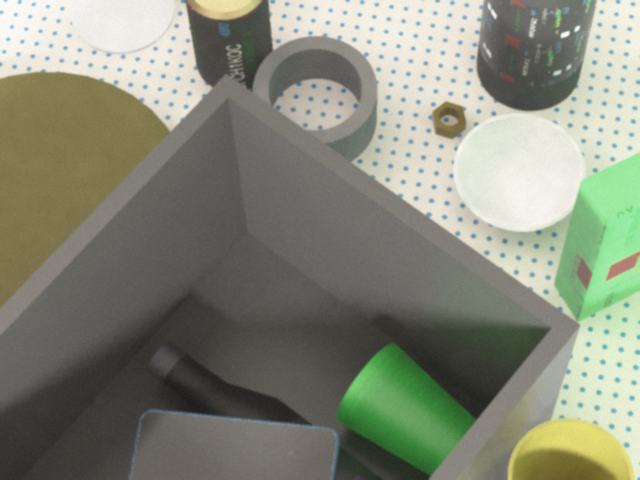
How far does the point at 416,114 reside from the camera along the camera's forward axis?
54.46 inches

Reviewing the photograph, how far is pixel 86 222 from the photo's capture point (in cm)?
110.3

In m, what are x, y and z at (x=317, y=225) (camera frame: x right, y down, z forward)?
(-0.002, -0.011, 1.215)

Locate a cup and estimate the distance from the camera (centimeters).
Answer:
(404,410), 120.1 centimeters

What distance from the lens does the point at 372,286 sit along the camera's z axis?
4.049ft

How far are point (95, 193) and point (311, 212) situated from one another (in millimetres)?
234

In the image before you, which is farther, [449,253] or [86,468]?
[86,468]

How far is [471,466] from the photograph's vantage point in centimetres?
104.2

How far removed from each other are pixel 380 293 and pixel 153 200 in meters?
0.196

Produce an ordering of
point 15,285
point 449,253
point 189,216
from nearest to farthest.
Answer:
point 449,253 → point 189,216 → point 15,285

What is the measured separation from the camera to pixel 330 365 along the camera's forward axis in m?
1.287

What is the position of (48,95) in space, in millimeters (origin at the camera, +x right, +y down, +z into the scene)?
(-227, -121, 1385)

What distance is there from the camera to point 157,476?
119.2 centimetres

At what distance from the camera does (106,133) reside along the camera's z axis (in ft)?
4.503

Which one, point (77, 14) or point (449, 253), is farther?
point (77, 14)

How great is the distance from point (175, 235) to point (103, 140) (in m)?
0.191

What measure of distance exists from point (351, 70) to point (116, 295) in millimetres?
301

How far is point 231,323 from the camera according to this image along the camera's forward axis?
51.34 inches

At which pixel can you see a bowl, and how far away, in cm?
[519,172], 135.4 cm
